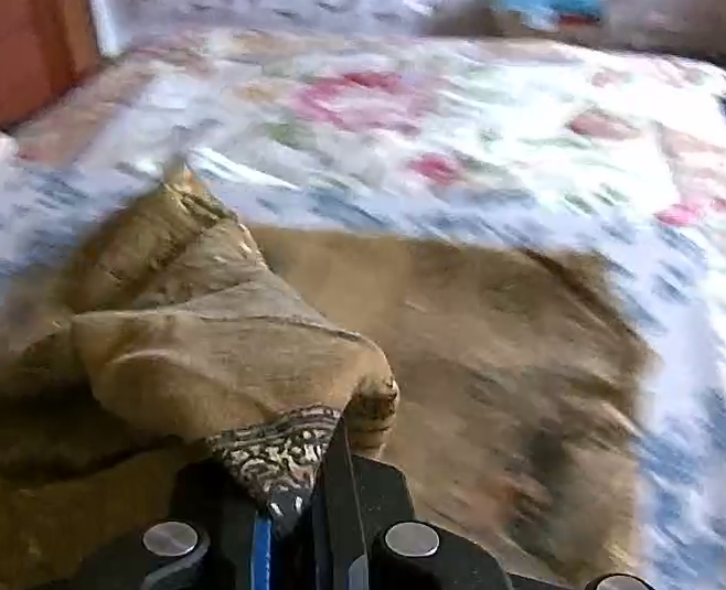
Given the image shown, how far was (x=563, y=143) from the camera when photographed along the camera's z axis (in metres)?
1.139

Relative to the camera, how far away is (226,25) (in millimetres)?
2163

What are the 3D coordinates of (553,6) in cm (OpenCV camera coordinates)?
(56.2, -80.8, 178.9)

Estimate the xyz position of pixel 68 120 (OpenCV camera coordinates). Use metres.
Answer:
(-0.593, -0.349, 1.271)

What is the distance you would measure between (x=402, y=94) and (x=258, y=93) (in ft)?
0.946

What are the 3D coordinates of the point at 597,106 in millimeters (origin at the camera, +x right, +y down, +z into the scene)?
(463, -356, 1250)

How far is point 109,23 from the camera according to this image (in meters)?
2.224

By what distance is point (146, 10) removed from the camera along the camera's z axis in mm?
2170

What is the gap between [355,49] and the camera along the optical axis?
1487 mm

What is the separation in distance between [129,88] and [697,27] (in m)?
1.678

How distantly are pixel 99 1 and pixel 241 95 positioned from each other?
4.114 feet

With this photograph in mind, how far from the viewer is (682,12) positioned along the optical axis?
1.833m

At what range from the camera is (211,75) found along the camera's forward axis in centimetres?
139.2

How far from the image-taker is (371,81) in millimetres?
1354

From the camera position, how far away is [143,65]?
4.764 ft
